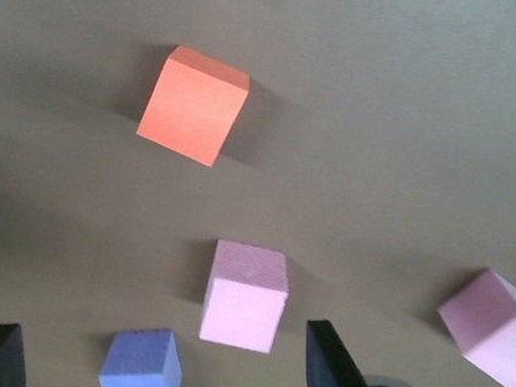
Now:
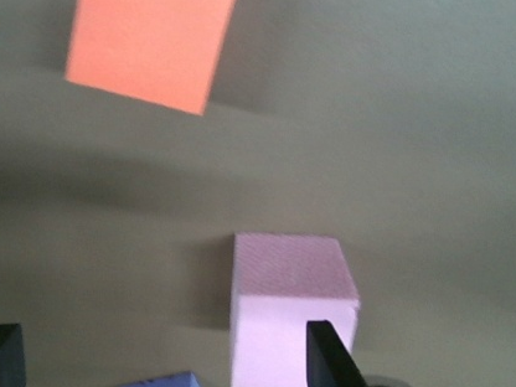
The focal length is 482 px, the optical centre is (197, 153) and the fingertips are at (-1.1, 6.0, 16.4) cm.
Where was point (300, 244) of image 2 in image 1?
[259, 253]
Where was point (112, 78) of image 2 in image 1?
[164, 138]
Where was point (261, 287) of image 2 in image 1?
[229, 275]
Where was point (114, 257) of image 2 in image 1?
[133, 242]
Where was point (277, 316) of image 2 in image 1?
[236, 296]
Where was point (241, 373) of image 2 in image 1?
[206, 328]
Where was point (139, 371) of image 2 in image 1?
[134, 323]
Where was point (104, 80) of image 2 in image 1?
[159, 138]
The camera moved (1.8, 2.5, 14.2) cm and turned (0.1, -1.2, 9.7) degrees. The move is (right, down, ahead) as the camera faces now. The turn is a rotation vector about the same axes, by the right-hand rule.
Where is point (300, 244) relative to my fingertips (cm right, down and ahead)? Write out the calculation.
In image 1: (259, 253)
Lens distortion: small, but the point shifts too little to triangulate reliably
Depth by eye ≈ 27.8 cm
Right of the camera = (x − centre x) × depth ÷ focal length = (300 − 197) × 27.8 ÷ 482 = 5.9 cm
Down from the camera = (y − centre y) × depth ÷ focal length = (244 − 153) × 27.8 ÷ 482 = 5.2 cm
Offset = (right, down, depth) − fingertips = (5.9, 5.2, 27.8) − (-1.1, 6.0, 16.4) = (7.0, -0.8, 11.4) cm
Would closing now pinch that exact spot? no
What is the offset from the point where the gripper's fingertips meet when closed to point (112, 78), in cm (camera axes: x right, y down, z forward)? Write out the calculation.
In image 1: (164, 138)
Lens distortion: small
Without the rotation = (164, 138) rotated by (-0.1, 1.2, -9.7) degrees = (172, 144)
Shift in y = 144 − 78 = 66 px
Pixels from centre = 144 − 153 = -9 px
Depth = (focal length × move down − pixels from centre × move ahead) ÷ shift = (482 × 2.5 − (-9) × 14.2) ÷ 66 = (1205 − (-127.8)) ÷ 66 = 1332.8 ÷ 66 = 20.2 cm
Right of the camera = (x − centre x) × depth ÷ focal length = (112 − 197) × 20.2 ÷ 482 = -3.6 cm
Down from the camera = (y − centre y) × depth ÷ focal length = (78 − 153) × 20.2 ÷ 482 = -3.1 cm
Offset = (right, down, depth) − fingertips = (-3.6, -3.1, 20.2) − (-1.1, 6.0, 16.4) = (-2.5, -9.1, 3.8) cm
Would closing now pinch that exact spot? no
